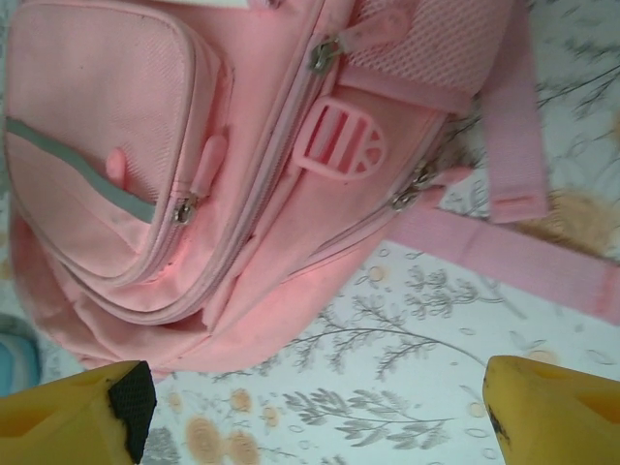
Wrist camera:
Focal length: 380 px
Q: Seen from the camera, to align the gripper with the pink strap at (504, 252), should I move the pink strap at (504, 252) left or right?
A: left
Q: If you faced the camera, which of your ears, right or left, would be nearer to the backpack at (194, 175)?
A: right
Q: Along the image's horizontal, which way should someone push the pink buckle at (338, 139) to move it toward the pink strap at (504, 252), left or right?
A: right
